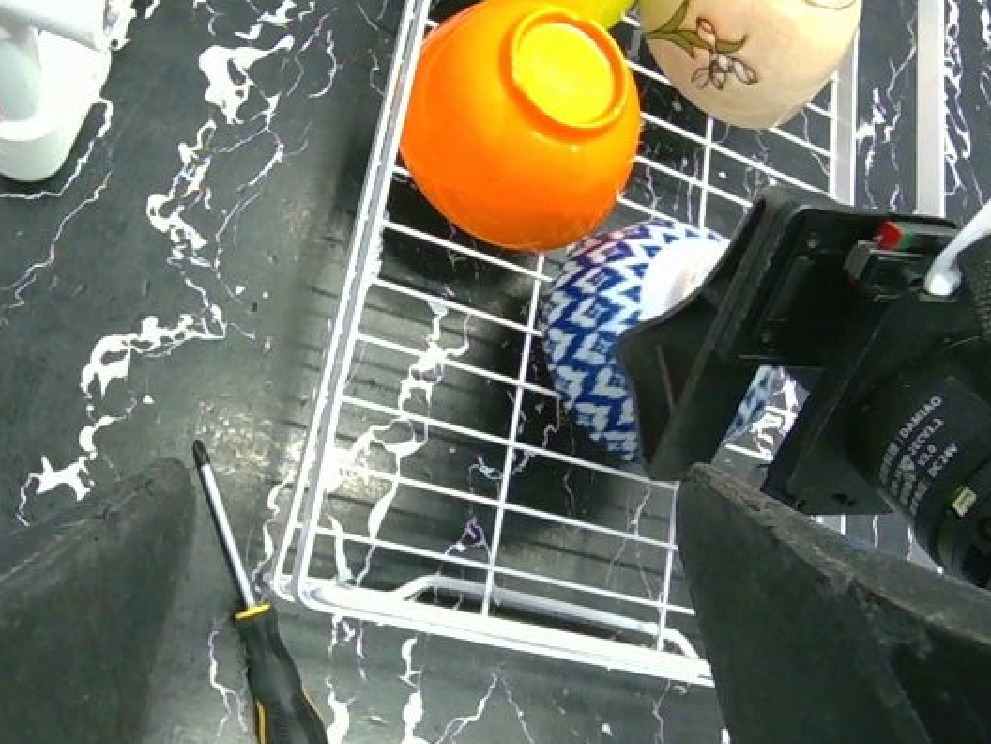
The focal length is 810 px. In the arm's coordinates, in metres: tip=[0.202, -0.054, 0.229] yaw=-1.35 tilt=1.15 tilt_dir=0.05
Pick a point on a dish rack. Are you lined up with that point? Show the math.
Dish rack: pixel (473, 532)
Spot straight below the gripper: (315, 520)
Error right in the picture ~ 0.097 m
Error up in the picture ~ 0.005 m
Picture right, in the arm's axes = (cos(yaw), sin(yaw)) = (cos(-1.35), sin(-1.35)) = (0.219, -0.976)
Picture up, in the arm's axes = (-sin(yaw), cos(yaw)) = (0.976, 0.219)
Move = error right * picture right + error up * picture up = 0.097 * (0.219, -0.976) + 0.005 * (0.976, 0.219) = (0.026, -0.094) m
Target = tip + move = (0.202, -0.054) + (0.026, -0.094) = (0.228, -0.148) m
Length of the move = sqrt(0.026**2 + (-0.094)**2) = 0.098 m
Lined up (within 0.02 m)? 0.098 >= 0.02, so no
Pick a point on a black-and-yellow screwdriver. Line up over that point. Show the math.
Black-and-yellow screwdriver: pixel (291, 733)
Spot straight below the gripper: (315, 520)
Error right in the picture ~ 0.012 m, ignoring height (the point only appears left of the landing spot because of the viewpoint)
Error up in the picture ~ -0.075 m
Picture right, in the arm's axes = (cos(yaw), sin(yaw)) = (cos(-1.35), sin(-1.35)) = (0.219, -0.976)
Picture up, in the arm's axes = (-sin(yaw), cos(yaw)) = (0.976, 0.219)
Move = error right * picture right + error up * picture up = 0.012 * (0.219, -0.976) + (-0.075) * (0.976, 0.219) = (-0.071, -0.028) m
Target = tip + move = (0.202, -0.054) + (-0.071, -0.028) = (0.131, -0.082) m
Length of the move = sqrt((-0.071)**2 + (-0.028)**2) = 0.076 m
Lined up before moving (within 0.02 m)? 0.076 >= 0.02, so no
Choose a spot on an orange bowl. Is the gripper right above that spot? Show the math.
Orange bowl: pixel (522, 119)
Spot straight below the gripper: (315, 520)
Error right in the picture ~ 0.080 m
Error up in the picture ~ 0.159 m
Picture right, in the arm's axes = (cos(yaw), sin(yaw)) = (cos(-1.35), sin(-1.35)) = (0.219, -0.976)
Picture up, in the arm's axes = (-sin(yaw), cos(yaw)) = (0.976, 0.219)
Move = error right * picture right + error up * picture up = 0.080 * (0.219, -0.976) + 0.159 * (0.976, 0.219) = (0.173, -0.043) m
Target = tip + move = (0.202, -0.054) + (0.173, -0.043) = (0.375, -0.097) m
Length of the move = sqrt(0.173**2 + (-0.043)**2) = 0.178 m
Lined up (within 0.02 m)? 0.178 >= 0.02, so no
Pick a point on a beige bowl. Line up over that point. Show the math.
Beige bowl: pixel (749, 0)
Spot straight below the gripper: (315, 520)
Error right in the picture ~ 0.198 m
Error up in the picture ~ 0.246 m
Picture right, in the arm's axes = (cos(yaw), sin(yaw)) = (cos(-1.35), sin(-1.35)) = (0.219, -0.976)
Picture up, in the arm's axes = (-sin(yaw), cos(yaw)) = (0.976, 0.219)
Move = error right * picture right + error up * picture up = 0.198 * (0.219, -0.976) + 0.246 * (0.976, 0.219) = (0.283, -0.139) m
Target = tip + move = (0.202, -0.054) + (0.283, -0.139) = (0.485, -0.193) m
Length of the move = sqrt(0.283**2 + (-0.139)**2) = 0.315 m
Lined up before moving (within 0.02 m)? 0.315 >= 0.02, so no
